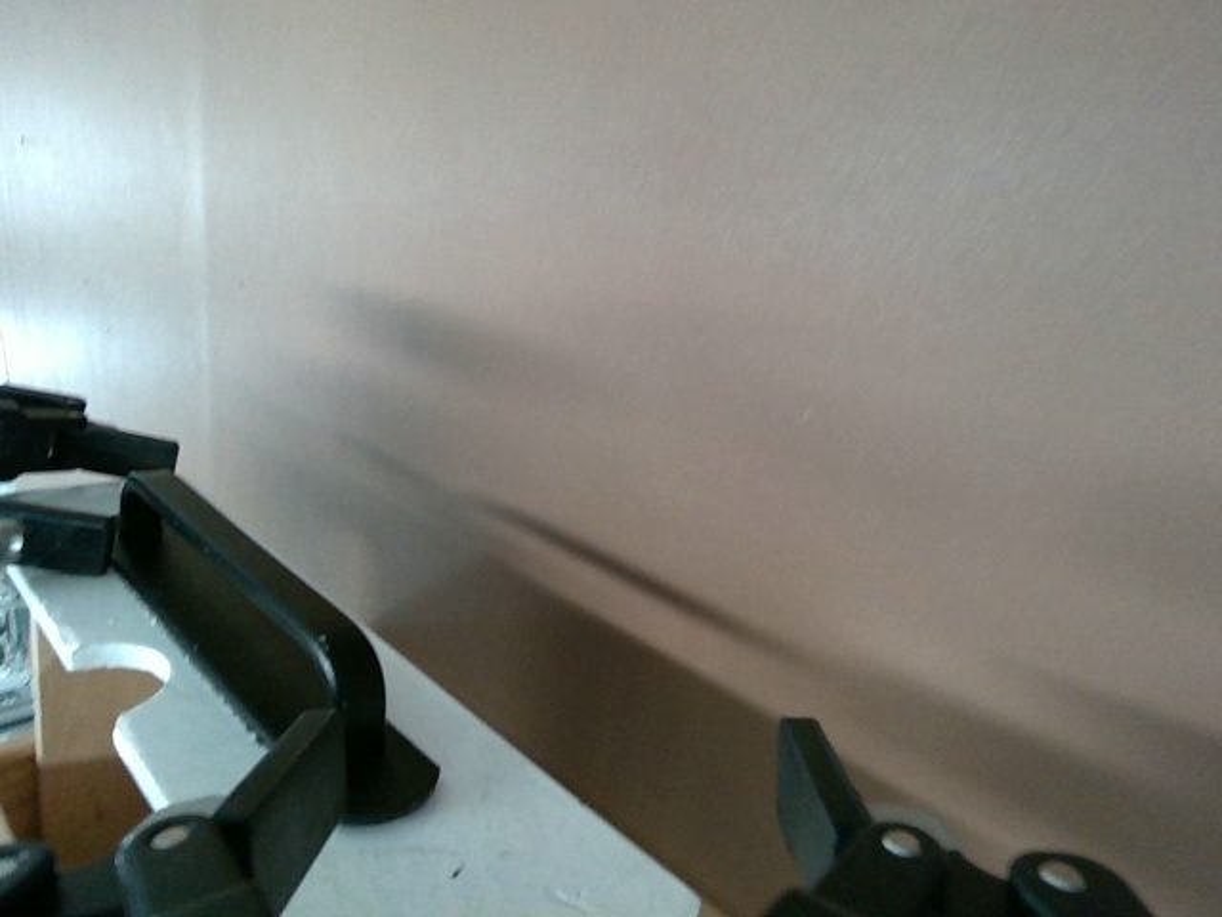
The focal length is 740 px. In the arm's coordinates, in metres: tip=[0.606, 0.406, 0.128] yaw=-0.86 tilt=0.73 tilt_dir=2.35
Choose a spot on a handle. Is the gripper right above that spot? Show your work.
Handle: pixel (249, 623)
Where the gripper would land: (809, 594)
Gap right in the image ~ -0.158 m
Gap up in the image ~ -0.014 m
Image right, in the arm's axes = (cos(yaw), sin(yaw)) = (cos(-0.86), sin(-0.86)) = (0.652, -0.758)
Image up, in the arm's axes = (-sin(yaw), cos(yaw)) = (0.758, 0.652)
Move = gap right * image right + gap up * image up = -0.158 * (0.652, -0.758) + (-0.014) * (0.758, 0.652) = (-0.114, 0.111) m
Target = tip + move = (0.606, 0.406) + (-0.114, 0.111) = (0.492, 0.517) m
Length of the move = sqrt((-0.114)**2 + 0.111**2) = 0.159 m
Lined up (within 0.02 m)? 0.159 >= 0.02, so no
